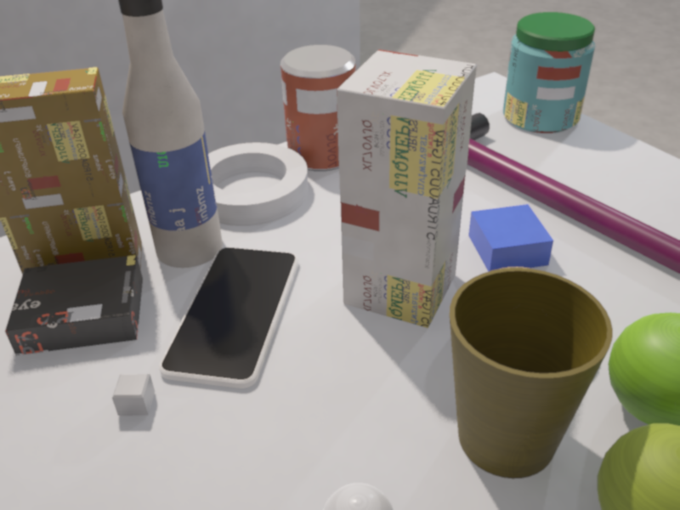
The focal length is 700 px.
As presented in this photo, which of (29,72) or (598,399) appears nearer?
(598,399)

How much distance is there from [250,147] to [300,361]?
0.945 ft

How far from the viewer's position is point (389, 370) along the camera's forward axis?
0.508 m

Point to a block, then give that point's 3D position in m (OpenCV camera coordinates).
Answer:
[133,394], at (-0.138, 0.094, 0.468)

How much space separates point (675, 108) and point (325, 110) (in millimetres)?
2103

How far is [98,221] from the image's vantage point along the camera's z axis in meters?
0.566

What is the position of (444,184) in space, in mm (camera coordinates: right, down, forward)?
(71, -48, 475)

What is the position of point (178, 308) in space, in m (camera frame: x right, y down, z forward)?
(-0.131, 0.044, 0.566)

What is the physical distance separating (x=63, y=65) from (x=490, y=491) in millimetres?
781

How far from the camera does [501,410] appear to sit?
387mm

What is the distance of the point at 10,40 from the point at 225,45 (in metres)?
0.297

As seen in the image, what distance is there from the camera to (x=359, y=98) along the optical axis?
1.464ft

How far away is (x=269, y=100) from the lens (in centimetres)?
113.1

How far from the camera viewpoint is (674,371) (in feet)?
1.375

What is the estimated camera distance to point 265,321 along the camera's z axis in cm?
53.9

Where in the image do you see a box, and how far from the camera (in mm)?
(76,305), 531 mm

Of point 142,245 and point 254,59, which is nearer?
point 142,245

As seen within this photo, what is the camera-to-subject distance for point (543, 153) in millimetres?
746

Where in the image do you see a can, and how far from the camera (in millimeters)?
[314, 102], 676 millimeters
